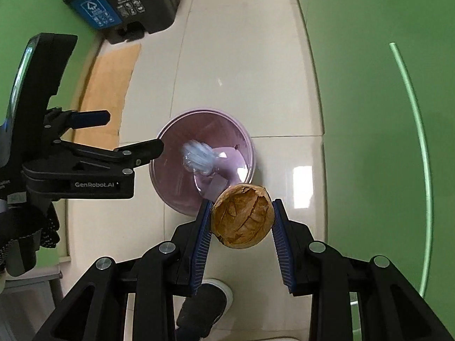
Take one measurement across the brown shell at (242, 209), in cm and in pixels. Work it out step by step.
Physical span ≈ 3.5 cm
Edges: (242, 183), (242, 248)
Span in the image = 248 - 183 = 65 px
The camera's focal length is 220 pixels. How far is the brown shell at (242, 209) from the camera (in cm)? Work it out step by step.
Distance = focal length · physical span / span in the image = 220 · 3.5 / 65 = 11.8 cm
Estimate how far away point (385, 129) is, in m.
0.23
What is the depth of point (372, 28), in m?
0.22
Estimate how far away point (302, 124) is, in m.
0.60
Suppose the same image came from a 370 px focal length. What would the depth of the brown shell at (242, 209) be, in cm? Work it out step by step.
Distance = focal length · physical span / span in the image = 370 · 3.5 / 65 = 19.9 cm
